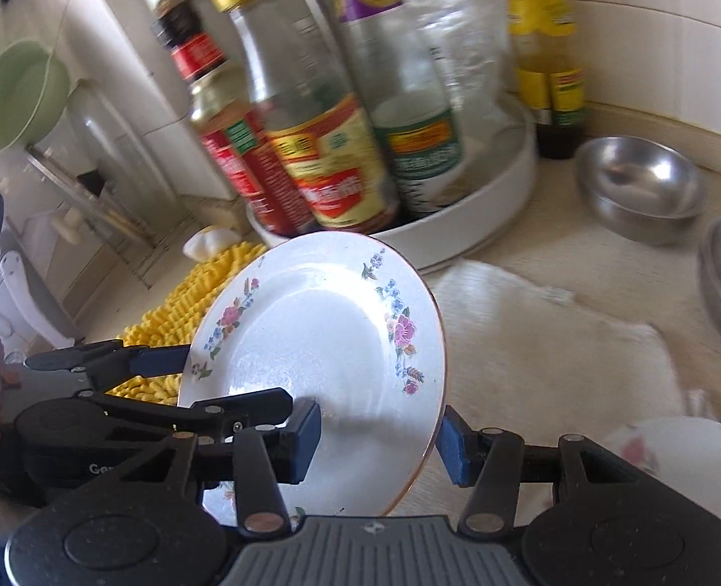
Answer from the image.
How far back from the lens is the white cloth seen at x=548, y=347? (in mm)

The white cloth seen at x=548, y=347 sits about 215 mm away.

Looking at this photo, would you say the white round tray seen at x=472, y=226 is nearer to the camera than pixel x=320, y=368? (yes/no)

No.

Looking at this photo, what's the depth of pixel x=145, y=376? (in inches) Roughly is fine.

About 8 in.

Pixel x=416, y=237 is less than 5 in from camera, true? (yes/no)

No.

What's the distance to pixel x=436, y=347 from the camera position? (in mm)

Depth: 131 mm.

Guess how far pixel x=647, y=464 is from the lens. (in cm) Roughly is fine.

Approximately 13 cm.

